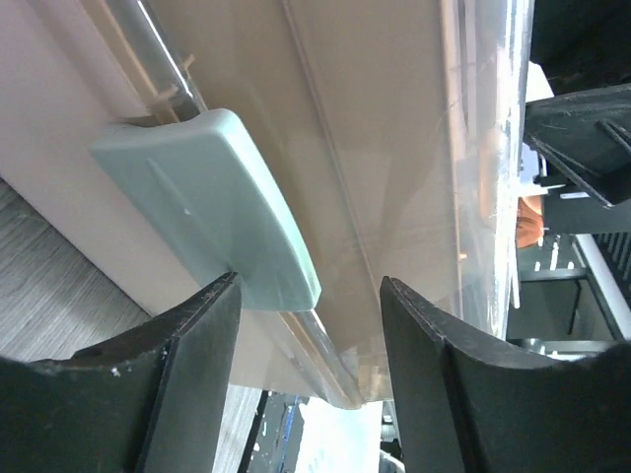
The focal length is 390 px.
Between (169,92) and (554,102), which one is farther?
(554,102)

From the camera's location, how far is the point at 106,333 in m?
0.22

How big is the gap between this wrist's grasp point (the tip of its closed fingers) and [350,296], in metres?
0.06

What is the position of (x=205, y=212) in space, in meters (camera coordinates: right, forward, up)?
(-0.036, 0.126, 0.008)

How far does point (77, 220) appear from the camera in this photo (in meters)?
0.18

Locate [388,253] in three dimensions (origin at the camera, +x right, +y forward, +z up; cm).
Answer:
(3.3, 17.6, -0.7)

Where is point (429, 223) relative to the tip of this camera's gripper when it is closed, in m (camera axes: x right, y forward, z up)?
(0.049, 0.010, 0.023)

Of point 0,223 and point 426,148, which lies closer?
point 426,148

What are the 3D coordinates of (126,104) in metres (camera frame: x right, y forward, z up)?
(-0.054, 0.110, 0.038)

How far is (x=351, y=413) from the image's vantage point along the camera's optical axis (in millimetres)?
683

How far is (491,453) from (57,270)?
0.20m

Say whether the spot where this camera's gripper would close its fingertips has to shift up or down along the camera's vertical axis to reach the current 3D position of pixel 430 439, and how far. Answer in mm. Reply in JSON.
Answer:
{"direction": "down", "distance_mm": 28}

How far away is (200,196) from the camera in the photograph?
0.12 metres

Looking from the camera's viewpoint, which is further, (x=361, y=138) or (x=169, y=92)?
(x=361, y=138)

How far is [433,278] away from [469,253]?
0.02 m

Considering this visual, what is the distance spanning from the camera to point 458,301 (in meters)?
0.20

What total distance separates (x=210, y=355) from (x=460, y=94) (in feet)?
0.35

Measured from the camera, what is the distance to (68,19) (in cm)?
9.5

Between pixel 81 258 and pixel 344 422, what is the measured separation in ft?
1.80

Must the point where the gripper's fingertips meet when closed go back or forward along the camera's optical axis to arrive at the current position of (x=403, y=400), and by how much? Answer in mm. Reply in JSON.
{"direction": "back", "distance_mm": 40}

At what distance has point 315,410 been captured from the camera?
510 millimetres

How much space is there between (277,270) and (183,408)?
0.07 m

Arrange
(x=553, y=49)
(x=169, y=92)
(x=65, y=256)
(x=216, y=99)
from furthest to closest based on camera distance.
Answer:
(x=553, y=49) > (x=65, y=256) > (x=216, y=99) > (x=169, y=92)

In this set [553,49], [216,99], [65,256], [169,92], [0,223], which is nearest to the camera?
[169,92]

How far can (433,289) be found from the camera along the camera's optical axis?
0.19 meters

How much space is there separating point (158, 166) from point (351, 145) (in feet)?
0.21

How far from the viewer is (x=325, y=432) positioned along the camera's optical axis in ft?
1.78
